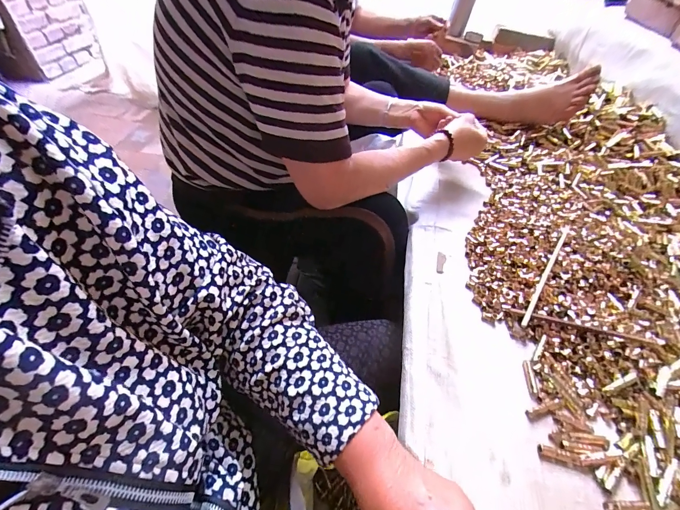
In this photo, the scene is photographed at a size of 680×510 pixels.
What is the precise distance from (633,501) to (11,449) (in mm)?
485

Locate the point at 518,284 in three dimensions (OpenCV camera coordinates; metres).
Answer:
(0.260, 0.043, 0.463)

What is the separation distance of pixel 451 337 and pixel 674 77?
0.99 metres

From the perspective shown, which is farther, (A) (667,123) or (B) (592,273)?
(A) (667,123)

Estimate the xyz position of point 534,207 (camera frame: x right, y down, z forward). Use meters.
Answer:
(0.375, -0.091, 0.612)

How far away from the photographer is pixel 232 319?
30.4cm

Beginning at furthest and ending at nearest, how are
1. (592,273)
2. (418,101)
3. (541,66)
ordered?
1. (541,66)
2. (418,101)
3. (592,273)

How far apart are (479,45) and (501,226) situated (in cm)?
154.6

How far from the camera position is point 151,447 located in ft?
0.66

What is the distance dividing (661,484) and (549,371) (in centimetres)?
12.6

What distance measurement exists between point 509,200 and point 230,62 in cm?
54.3

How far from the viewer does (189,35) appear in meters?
0.42

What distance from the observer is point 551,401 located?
36.4 cm

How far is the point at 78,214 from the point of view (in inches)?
7.70

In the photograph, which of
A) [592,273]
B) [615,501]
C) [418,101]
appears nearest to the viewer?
[615,501]

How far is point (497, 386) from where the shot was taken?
0.37 m

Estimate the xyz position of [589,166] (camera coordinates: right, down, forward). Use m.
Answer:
(0.585, -0.208, 0.745)

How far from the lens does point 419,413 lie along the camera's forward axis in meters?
0.34

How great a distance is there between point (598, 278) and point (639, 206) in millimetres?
333

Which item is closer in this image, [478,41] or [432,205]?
[432,205]

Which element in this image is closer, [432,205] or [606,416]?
[606,416]

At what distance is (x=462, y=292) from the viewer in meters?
0.46

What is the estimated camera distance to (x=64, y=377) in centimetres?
16.0
